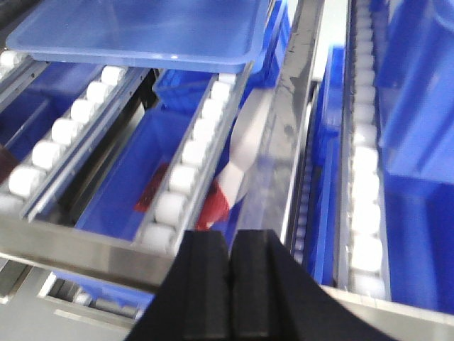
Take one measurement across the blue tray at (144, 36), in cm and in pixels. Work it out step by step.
True size ≈ 33.7 cm
Opposite edges: (9, 36), (262, 36)
Size in pixels = 262 − 9 = 253 px
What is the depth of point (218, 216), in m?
0.805
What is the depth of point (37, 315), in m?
1.092
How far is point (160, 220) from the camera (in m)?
0.316
